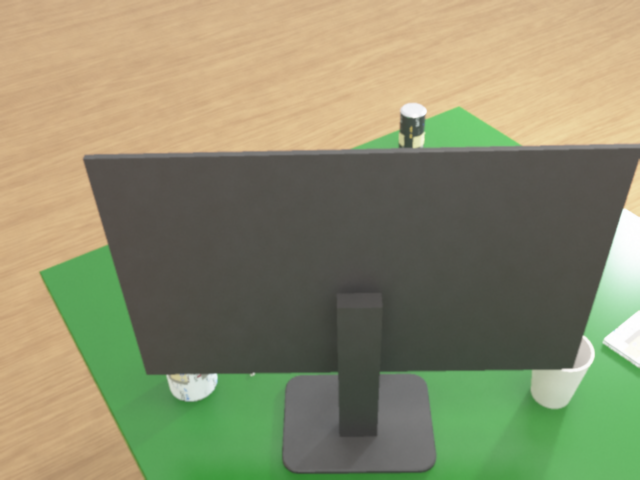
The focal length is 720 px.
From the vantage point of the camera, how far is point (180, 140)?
9.999 feet

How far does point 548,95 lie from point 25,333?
2.390 meters

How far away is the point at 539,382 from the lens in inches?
41.59

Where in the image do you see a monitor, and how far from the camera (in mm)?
[361, 275], 866 mm

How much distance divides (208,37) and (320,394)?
3.053 m

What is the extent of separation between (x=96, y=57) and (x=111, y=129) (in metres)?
0.728

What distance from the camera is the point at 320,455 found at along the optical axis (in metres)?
1.020

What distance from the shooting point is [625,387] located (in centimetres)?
110.6

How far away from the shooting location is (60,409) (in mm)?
2018

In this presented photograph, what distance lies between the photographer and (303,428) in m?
1.055

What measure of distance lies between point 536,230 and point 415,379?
38.9 cm

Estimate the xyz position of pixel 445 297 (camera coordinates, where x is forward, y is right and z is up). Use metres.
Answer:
(0.890, 0.156, -0.071)

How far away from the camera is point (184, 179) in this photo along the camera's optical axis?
2.538 feet

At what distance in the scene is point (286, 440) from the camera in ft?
3.412

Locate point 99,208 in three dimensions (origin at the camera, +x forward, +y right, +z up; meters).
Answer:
(0.800, -0.246, 0.035)

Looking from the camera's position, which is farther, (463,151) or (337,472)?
(337,472)

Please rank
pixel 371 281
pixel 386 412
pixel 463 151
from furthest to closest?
pixel 386 412 > pixel 371 281 > pixel 463 151
